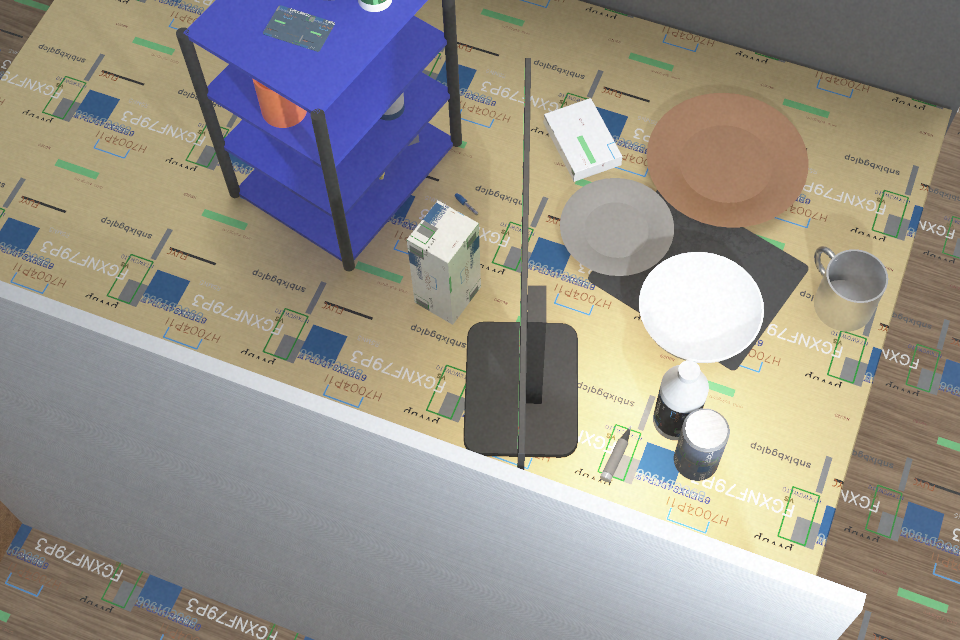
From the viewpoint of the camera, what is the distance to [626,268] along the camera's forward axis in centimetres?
215.7

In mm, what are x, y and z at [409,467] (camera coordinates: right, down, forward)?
(-85, 178, 1658)

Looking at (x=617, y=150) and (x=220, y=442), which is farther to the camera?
(x=617, y=150)

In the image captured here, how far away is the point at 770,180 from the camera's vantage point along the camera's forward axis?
223.6 centimetres

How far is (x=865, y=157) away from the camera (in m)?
2.260

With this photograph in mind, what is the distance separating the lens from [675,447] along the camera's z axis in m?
2.035

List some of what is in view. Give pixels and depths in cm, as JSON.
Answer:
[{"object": "monitor", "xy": [501, 366], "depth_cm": 208.9}, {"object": "plate", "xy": [727, 160], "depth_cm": 225.6}]

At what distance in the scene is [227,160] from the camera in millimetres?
2152

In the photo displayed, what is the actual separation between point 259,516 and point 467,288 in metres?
0.481

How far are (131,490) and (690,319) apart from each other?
3.204ft

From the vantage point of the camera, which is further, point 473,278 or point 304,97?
point 473,278

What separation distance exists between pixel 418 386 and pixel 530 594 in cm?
36.2

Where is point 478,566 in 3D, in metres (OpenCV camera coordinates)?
(-0.002, 0.343, 1.915)

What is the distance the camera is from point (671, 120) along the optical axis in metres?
2.280

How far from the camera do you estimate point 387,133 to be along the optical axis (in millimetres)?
2126

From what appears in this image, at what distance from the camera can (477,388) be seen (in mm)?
2073

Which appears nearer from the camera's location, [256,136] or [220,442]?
[220,442]

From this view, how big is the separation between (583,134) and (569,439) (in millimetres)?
532
